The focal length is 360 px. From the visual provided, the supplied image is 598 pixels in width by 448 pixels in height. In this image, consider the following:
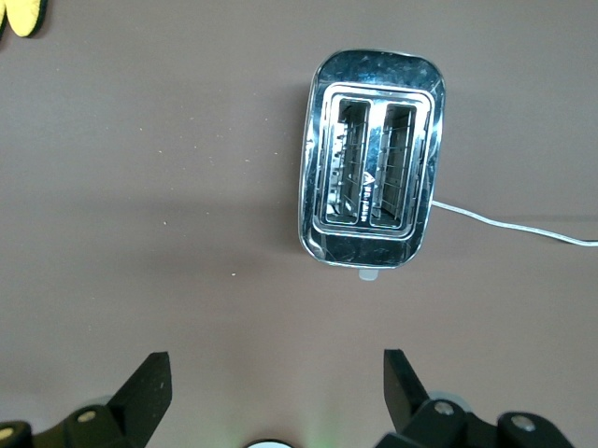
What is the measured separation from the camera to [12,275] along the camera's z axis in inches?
24.66

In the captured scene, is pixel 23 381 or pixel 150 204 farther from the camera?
pixel 23 381

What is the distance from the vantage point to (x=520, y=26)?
1.791 feet

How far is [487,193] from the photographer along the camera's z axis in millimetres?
595

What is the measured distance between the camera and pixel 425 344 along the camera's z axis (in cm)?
64.9

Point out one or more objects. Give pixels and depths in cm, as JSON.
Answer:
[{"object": "toaster", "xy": [372, 176], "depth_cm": 41.7}]

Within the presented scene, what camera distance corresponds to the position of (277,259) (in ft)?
2.029

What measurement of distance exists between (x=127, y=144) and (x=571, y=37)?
711mm

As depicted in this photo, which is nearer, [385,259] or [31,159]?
[385,259]

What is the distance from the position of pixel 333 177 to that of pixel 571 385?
62.4 centimetres

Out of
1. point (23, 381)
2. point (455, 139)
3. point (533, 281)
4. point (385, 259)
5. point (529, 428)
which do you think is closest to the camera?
point (529, 428)

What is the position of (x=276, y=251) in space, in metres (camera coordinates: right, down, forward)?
(-0.043, 0.044, 0.616)

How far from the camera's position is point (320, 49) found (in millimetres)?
553

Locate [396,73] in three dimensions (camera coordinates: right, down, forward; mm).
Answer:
(103, -165, 390)

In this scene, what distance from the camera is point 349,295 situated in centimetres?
63.1

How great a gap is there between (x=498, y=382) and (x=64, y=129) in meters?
0.873

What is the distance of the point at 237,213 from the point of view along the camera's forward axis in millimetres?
603

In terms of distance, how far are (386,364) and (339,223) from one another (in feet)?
0.952
